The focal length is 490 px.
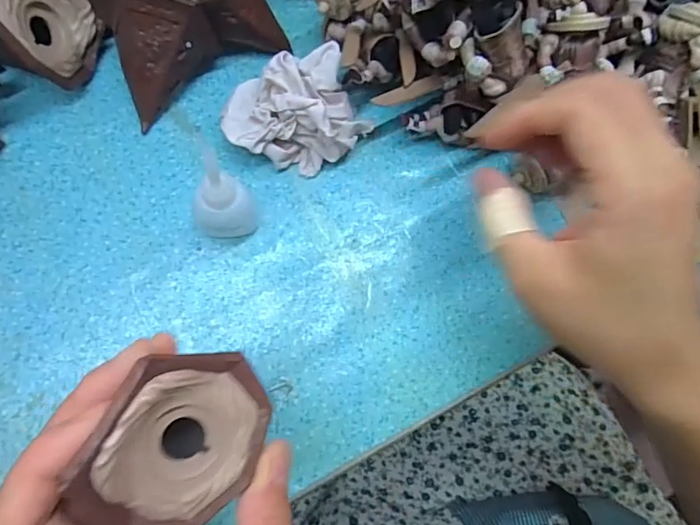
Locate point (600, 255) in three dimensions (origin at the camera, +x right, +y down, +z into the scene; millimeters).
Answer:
(92, -3, 191)

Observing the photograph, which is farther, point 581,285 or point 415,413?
point 415,413

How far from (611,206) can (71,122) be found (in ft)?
0.951

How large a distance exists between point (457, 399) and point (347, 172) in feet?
0.480

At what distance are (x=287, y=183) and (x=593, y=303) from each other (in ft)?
0.576

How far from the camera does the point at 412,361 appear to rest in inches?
11.18

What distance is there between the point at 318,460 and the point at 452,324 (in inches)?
4.23

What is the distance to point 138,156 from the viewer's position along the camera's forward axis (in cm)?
28.7

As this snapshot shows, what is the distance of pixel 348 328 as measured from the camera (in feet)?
0.927

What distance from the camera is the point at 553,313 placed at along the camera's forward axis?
0.206 m

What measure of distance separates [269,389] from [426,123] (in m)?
0.177

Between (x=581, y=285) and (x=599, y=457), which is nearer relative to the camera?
(x=581, y=285)

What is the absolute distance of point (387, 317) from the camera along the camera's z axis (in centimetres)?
28.7

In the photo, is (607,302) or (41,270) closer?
(607,302)

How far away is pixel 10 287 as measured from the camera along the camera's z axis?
0.262m

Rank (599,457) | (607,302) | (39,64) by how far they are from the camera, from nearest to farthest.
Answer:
(607,302) → (39,64) → (599,457)

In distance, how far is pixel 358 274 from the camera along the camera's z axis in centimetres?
29.0

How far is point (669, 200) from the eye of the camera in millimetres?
186

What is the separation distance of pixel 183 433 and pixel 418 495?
31.3cm

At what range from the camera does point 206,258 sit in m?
0.280

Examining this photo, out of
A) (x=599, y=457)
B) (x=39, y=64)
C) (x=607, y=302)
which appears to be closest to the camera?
(x=607, y=302)

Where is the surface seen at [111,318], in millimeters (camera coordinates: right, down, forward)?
(-134, 31, 266)

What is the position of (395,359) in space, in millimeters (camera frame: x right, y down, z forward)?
(25, 55, 282)
